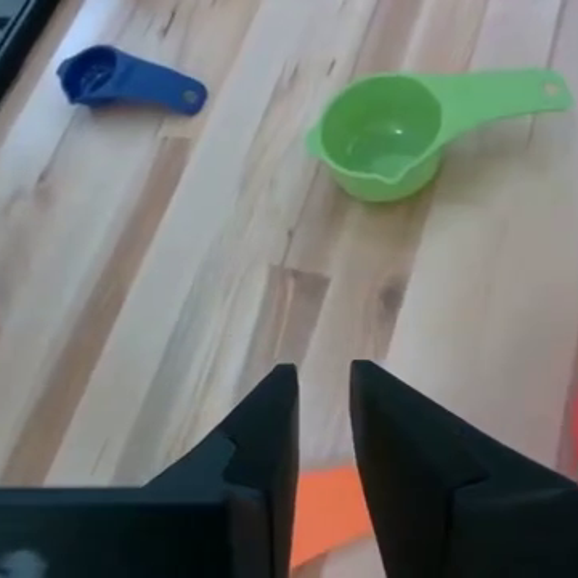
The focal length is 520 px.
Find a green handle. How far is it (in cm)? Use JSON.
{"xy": [480, 97], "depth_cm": 28.0}
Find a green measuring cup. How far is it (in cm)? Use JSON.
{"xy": [387, 126], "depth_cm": 31.9}
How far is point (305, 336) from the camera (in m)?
0.298
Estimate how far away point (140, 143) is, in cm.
39.9
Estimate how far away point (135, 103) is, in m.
0.417
